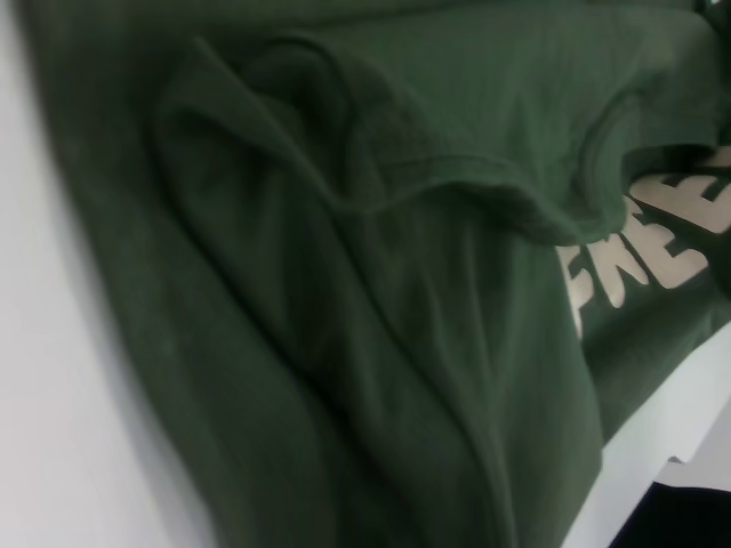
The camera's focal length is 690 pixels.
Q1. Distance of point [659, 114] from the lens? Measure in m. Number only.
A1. 0.364

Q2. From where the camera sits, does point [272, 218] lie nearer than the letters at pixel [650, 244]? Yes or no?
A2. Yes

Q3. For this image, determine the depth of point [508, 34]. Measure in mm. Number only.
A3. 233

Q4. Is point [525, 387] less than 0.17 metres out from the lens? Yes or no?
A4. No

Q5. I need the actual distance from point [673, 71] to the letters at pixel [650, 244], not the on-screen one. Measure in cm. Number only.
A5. 9.2

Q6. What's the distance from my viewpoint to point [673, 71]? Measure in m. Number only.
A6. 0.363

